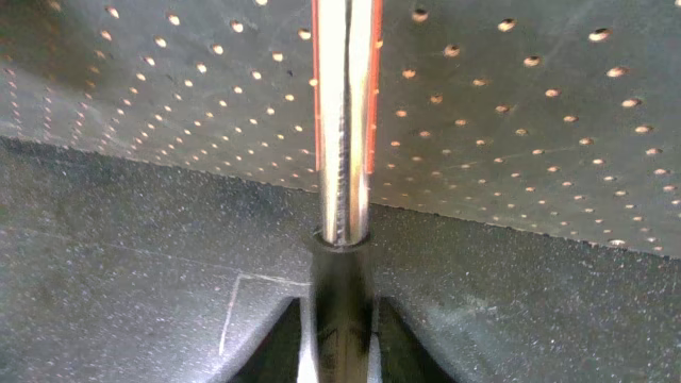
Query: Between the point at (626, 318) and the point at (602, 98), what's the distance (inches)?
Result: 7.3 inches or so.
Query: Between the point at (522, 186) and the point at (130, 44), what's the distance (inches)?
Result: 8.1 inches or so.
Query: Between the point at (449, 127) and the point at (449, 154), what's the distance (inches)?
Result: 1.0 inches or so.
Query: Quick one: depth of the point at (449, 154) (inches)?
Result: It's roughly 6.9 inches from the lens.
Query: I want to know how far the point at (449, 127) is from the camera. Give it in inches.
Result: It's about 6.1 inches away.
Query: Does the camera see the point at (402, 113) at a greater distance than the point at (602, 98)? (yes/no)
Result: Yes.
Query: The point at (130, 44) or the point at (626, 318): which one is farther away from the camera?
Result: The point at (626, 318) is further.
